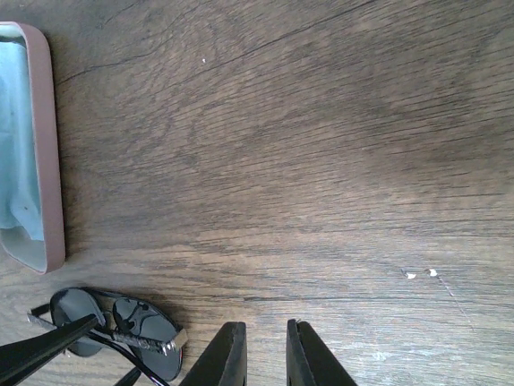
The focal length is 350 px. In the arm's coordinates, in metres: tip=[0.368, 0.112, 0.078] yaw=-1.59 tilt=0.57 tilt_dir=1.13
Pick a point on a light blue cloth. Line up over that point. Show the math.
Light blue cloth: pixel (13, 197)
Going straight down, the gripper lands at: (340, 268)
Offset right in the image ≈ -0.240 m
Offset up in the image ≈ 0.012 m
Image right, in the arm's axes = (cos(yaw), sin(yaw)) = (cos(-1.59), sin(-1.59)) = (-0.019, -1.000)
Image up, in the arm's axes = (-sin(yaw), cos(yaw)) = (1.000, -0.019)
Move = offset right × image right + offset up × image up = -0.240 × (-0.019, -1.000) + 0.012 × (1.000, -0.019) = (0.017, 0.240) m
Goal = tip + move = (0.368, 0.112) + (0.017, 0.240) = (0.385, 0.352) m
Length of the move = √(0.017² + 0.240²) = 0.241 m
Lined up before moving (within 0.02 m)? 0.241 ≥ 0.02, so no
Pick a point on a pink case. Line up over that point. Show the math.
Pink case: pixel (39, 255)
Going straight down, the gripper lands at: (340, 268)
Offset right in the image ≈ -0.214 m
Offset up in the image ≈ -0.028 m (measured parallel to the ground, though from here the point appears above the landing spot)
Image right, in the arm's axes = (cos(yaw), sin(yaw)) = (cos(-1.59), sin(-1.59)) = (-0.019, -1.000)
Image up, in the arm's axes = (-sin(yaw), cos(yaw)) = (1.000, -0.019)
Move = offset right × image right + offset up × image up = -0.214 × (-0.019, -1.000) + (-0.028) × (1.000, -0.019) = (-0.024, 0.215) m
Goal = tip + move = (0.368, 0.112) + (-0.024, 0.215) = (0.344, 0.327) m
Length of the move = √((-0.024)² + 0.215²) = 0.216 m
Lined up before moving (within 0.02 m)? 0.216 ≥ 0.02, so no
